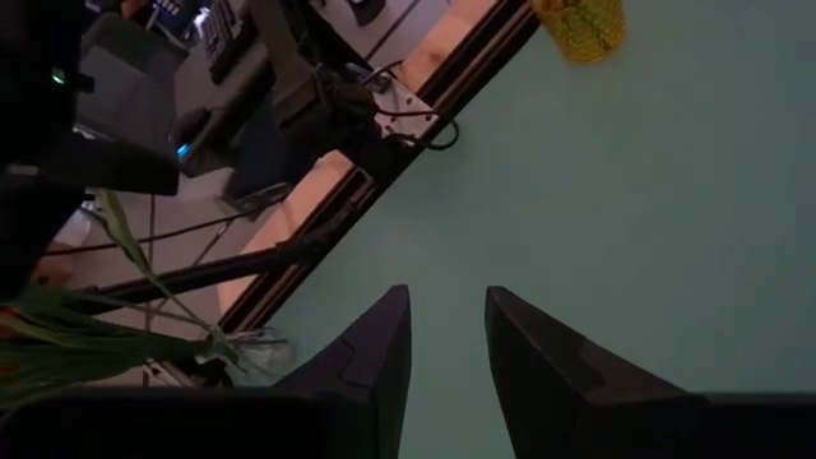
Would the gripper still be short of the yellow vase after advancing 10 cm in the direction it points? yes
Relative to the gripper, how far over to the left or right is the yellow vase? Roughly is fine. 15 cm right
